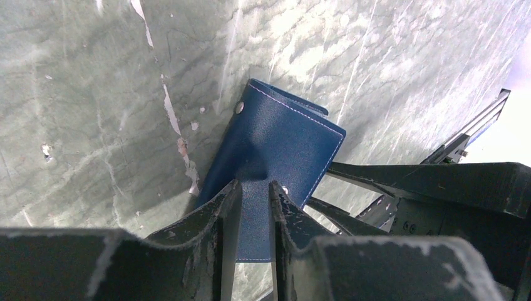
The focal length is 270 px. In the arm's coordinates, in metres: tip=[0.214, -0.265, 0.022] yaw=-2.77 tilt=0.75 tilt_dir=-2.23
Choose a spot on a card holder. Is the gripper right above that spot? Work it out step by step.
Card holder: pixel (281, 143)
Where the gripper would land: (248, 179)
Gap right in the image ≈ 0.021 m
Gap up in the image ≈ 0.018 m
Image right, in the arm's axes = (cos(yaw), sin(yaw)) = (cos(-2.77), sin(-2.77)) = (-0.932, -0.363)
Image up, in the arm's axes = (-sin(yaw), cos(yaw)) = (0.363, -0.932)
Move = gap right × image right + gap up × image up = 0.021 × (-0.932, -0.363) + 0.018 × (0.363, -0.932) = (-0.013, -0.024) m
Goal = tip + move = (0.214, -0.265) + (-0.013, -0.024) = (0.201, -0.289) m
Distance to move = √((-0.013)² + (-0.024)²) = 0.027 m
Lined up (within 0.02 m)? 0.027 ≥ 0.02, so no
